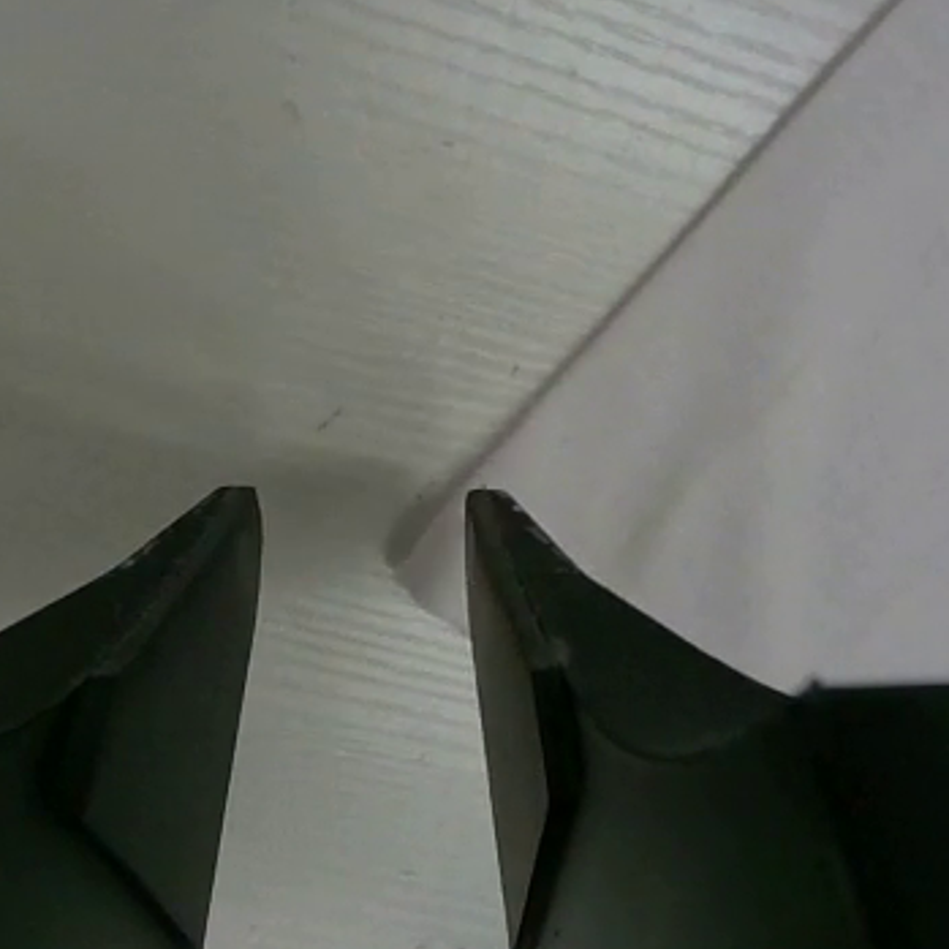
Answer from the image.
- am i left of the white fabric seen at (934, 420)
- Yes
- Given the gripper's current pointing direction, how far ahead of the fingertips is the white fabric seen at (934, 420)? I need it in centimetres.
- About 3.0 cm
